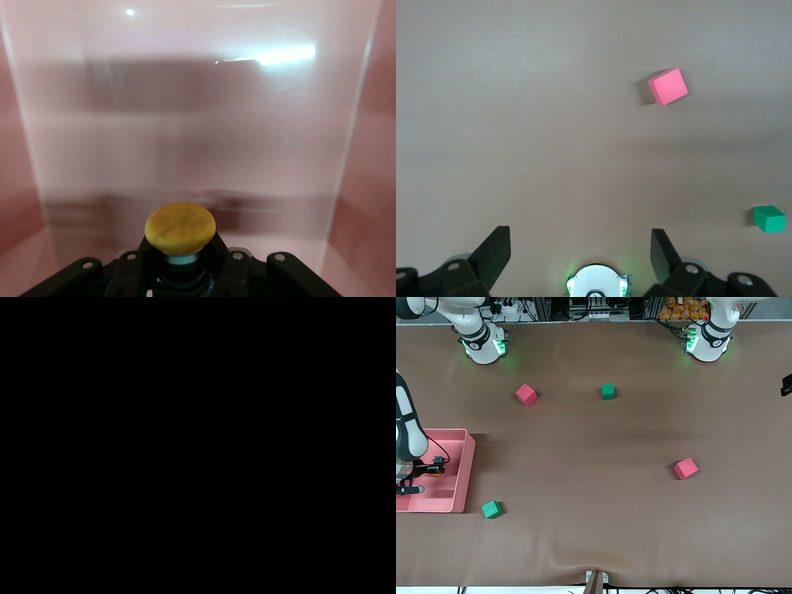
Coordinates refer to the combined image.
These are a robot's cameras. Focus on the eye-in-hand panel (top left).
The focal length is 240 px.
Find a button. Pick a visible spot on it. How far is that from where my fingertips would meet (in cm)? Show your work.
Where the fingertips would meet: at (183, 236), depth ≈ 16.4 cm
Button: at (180, 229), depth ≈ 12.7 cm
Ahead = object depth − fingertip depth = 12.7 − 16.4 = -3.7 cm
Right of the fingertips ≈ 0.1 cm
Down from the fingertips ≈ -1.7 cm
Distance = √(ahead² + right² + down²) = √((-3.7)² + 0.1² + (-1.7)²) = 4.1 cm
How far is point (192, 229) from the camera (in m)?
0.13
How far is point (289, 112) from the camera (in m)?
0.15
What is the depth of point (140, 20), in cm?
14.2
